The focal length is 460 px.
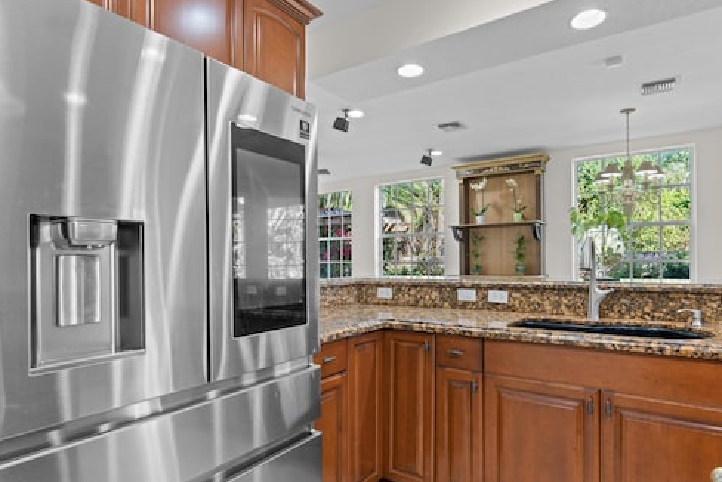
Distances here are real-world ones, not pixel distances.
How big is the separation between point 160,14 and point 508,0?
4.42ft

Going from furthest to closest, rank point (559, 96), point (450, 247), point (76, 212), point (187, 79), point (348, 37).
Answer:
point (450, 247) → point (559, 96) → point (348, 37) → point (187, 79) → point (76, 212)

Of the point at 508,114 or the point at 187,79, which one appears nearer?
the point at 187,79

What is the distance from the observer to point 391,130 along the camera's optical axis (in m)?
4.86

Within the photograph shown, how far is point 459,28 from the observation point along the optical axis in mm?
2066

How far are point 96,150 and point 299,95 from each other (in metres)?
1.05

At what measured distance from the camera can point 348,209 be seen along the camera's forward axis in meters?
7.89

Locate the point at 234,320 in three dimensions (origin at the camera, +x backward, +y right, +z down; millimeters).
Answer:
(-1236, -332, 210)

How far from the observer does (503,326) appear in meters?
2.17

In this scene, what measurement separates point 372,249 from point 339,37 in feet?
17.1

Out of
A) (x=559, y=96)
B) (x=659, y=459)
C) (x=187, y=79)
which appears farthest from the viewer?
(x=559, y=96)

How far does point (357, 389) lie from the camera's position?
2.16 m

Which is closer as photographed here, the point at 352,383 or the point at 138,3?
the point at 138,3

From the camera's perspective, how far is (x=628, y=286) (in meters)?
2.32

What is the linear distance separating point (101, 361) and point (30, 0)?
69 cm

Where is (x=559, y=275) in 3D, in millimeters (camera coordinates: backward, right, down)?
(-5660, 2491, 437)

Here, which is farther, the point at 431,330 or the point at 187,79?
the point at 431,330

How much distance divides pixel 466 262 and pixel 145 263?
5.65 m

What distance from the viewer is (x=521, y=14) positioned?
6.28 ft

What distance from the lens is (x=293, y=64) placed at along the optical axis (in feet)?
6.13

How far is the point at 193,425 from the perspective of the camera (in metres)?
1.14

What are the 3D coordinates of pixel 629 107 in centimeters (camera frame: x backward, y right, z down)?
(-405, 239, -119)

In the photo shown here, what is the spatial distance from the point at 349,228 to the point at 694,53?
5558 millimetres
